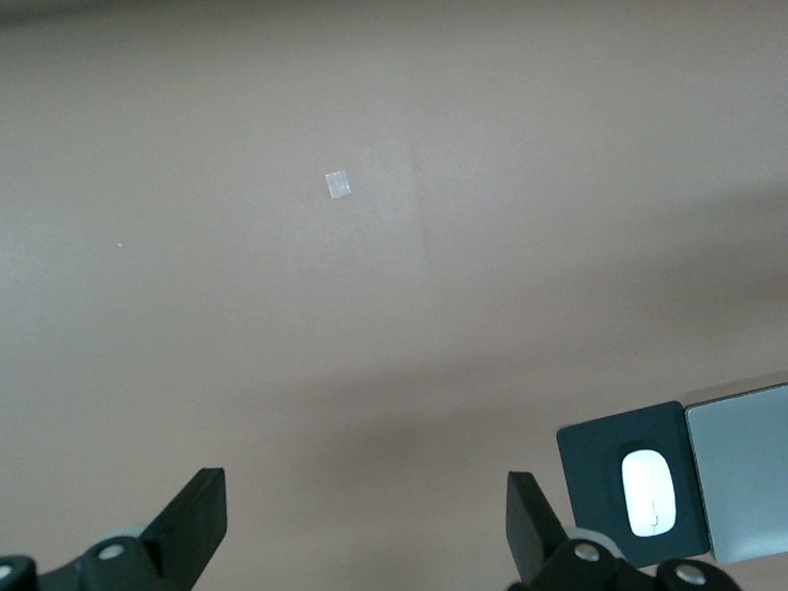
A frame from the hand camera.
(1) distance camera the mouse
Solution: 23.5 in.
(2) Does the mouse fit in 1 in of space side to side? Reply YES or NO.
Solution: NO.
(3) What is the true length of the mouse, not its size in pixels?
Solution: 4.4 in.
